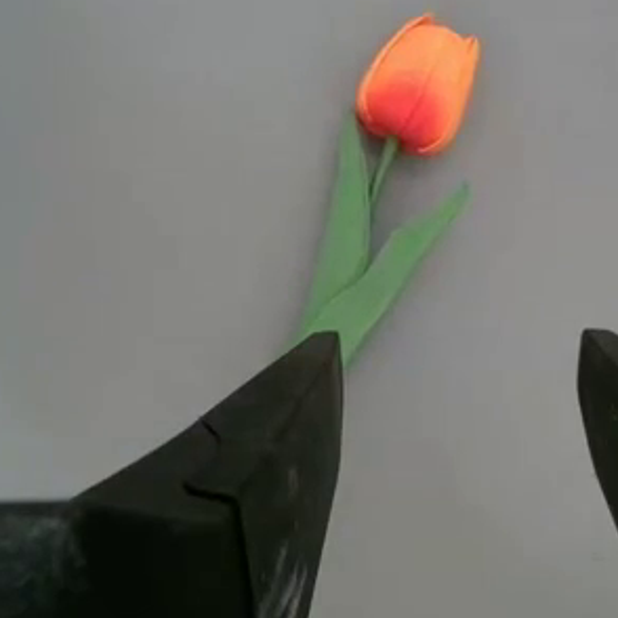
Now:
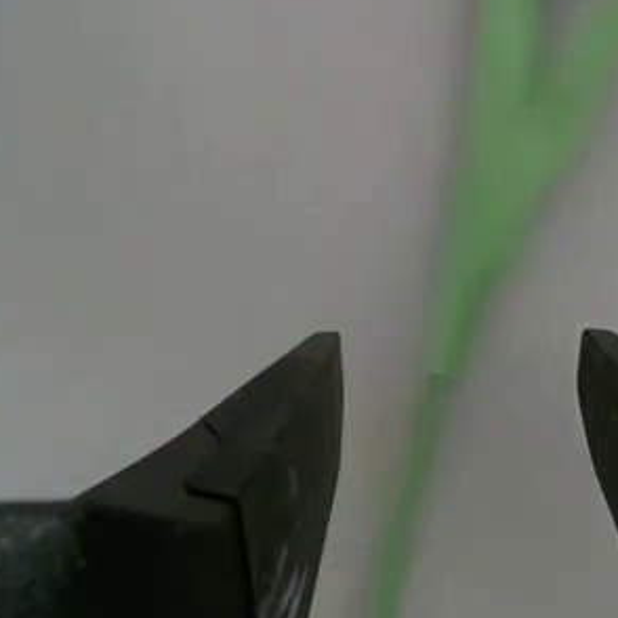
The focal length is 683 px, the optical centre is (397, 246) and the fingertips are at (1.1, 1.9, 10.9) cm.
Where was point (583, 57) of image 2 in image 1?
[401, 253]
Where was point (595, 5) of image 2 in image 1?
[413, 218]
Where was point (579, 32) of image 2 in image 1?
[399, 235]
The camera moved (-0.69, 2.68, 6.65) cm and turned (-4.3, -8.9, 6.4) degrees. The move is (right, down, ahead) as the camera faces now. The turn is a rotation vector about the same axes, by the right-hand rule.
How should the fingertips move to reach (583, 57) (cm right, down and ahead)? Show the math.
Same point in image 1: (401, 253)
Lens distortion: small
With the camera's turn undone = (401, 253) rotated by (4.3, 8.9, -6.4) degrees = (506, 195)
Shift in y = 195 - 57 = 138 px
Pixels from centre = 195 - 246 = -51 px
Depth = (focal length * move down - pixels from centre * move ahead) / shift = (683 * 2.68 - (-51) * 6.65) / 138 = (1830.44 - (-339.15)) / 138 = 2169.59 / 138 = 15.7 cm
Right of the camera = (x - centre x) * depth / focal length = (583 - 397) * 15.7 / 683 = 4.3 cm
Down from the camera = (y - centre y) * depth / focal length = (57 - 246) * 15.7 / 683 = -4.3 cm
Offset = (right, down, depth) - fingertips = (4.3, -4.3, 15.7) - (1.1, 1.9, 10.9) = (3.2, -6.2, 4.8) cm
Between the fingers? no
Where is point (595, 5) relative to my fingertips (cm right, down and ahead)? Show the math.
Same point in image 1: (413, 218)
Lens distortion: small
With the camera's turn undone = (413, 218) rotated by (4.3, 8.9, -6.4) degrees = (514, 158)
Shift in y = 158 - 5 = 153 px
Pixels from centre = 158 - 246 = -88 px
Depth = (focal length * move down - pixels from centre * move ahead) / shift = (683 * 2.68 - (-88) * 6.65) / 153 = (1830.44 - (-585.2)) / 153 = 2415.64 / 153 = 15.8 cm
Right of the camera = (x - centre x) * depth / focal length = (595 - 397) * 15.8 / 683 = 4.6 cm
Down from the camera = (y - centre y) * depth / focal length = (5 - 246) * 15.8 / 683 = -5.6 cm
Offset = (right, down, depth) - fingertips = (4.6, -5.6, 15.8) - (1.1, 1.9, 10.9) = (3.5, -7.5, 4.9) cm
Between the fingers? no
